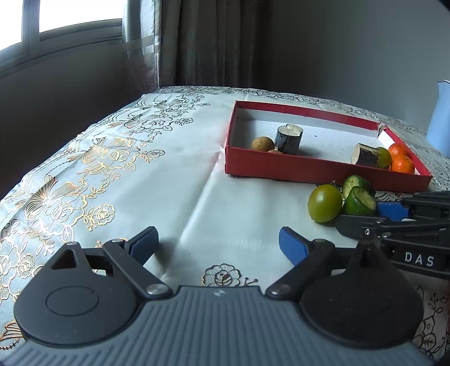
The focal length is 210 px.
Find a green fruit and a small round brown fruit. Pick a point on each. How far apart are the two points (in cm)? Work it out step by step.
Green fruit: at (325, 198), depth ≈ 16.2 cm
Small round brown fruit: at (261, 144), depth ≈ 24.1 cm
Difference in the image plane ≈ 7.1 cm
Depth difference = 24.1 − 16.2 = 7.9 cm
Total distance = √(difference in the image plane² + depth difference²) = √(7.1² + 7.9²) = 10.6 cm
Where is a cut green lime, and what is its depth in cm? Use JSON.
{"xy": [355, 179], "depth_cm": 18.5}
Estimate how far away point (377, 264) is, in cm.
6.8
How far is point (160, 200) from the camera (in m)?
0.20
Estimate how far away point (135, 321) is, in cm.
4.4
